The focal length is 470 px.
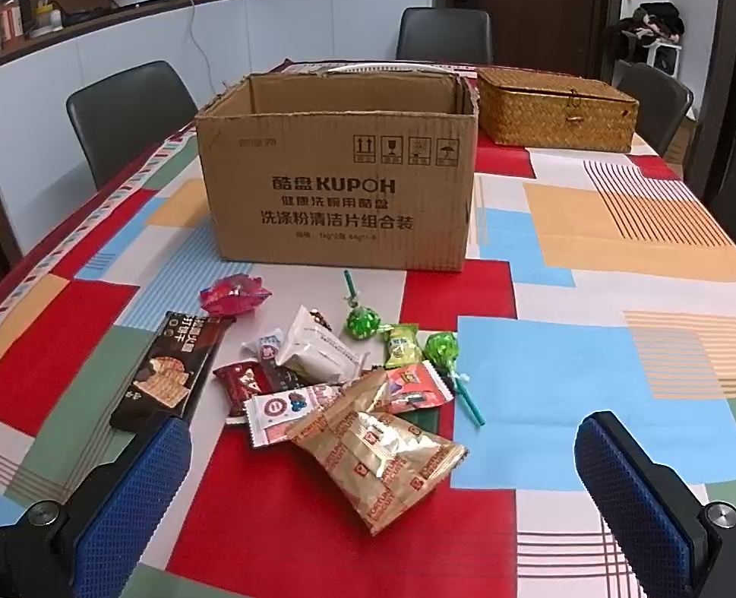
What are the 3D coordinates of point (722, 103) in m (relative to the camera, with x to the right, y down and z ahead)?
(1.510, -0.814, 1.442)

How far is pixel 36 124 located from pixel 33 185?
155mm

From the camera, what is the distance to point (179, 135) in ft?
2.507

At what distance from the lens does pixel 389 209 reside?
15.07 inches

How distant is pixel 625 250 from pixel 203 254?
1.460 ft

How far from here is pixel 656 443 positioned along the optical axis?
0.265 meters

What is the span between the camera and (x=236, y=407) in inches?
11.40

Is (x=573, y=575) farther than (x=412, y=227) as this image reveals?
No

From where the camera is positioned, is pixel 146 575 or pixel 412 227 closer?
pixel 146 575

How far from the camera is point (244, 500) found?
0.834 ft

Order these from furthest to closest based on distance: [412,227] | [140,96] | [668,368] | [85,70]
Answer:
[85,70], [140,96], [412,227], [668,368]

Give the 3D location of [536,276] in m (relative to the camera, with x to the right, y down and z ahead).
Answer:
(0.156, -0.020, 0.415)

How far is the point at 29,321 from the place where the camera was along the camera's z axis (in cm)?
37.8

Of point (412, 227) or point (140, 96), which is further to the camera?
point (140, 96)

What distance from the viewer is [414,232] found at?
0.396 metres

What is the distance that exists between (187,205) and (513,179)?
1.374 feet

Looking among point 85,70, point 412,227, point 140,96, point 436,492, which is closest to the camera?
point 436,492

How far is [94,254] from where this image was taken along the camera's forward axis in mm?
471

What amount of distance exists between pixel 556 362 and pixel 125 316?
36.7cm

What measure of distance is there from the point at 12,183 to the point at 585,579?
4.185ft

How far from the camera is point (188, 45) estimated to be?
151.1 cm

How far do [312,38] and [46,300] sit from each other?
1.987 metres

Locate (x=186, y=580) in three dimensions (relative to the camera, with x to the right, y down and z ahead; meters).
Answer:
(-0.101, 0.156, 0.211)
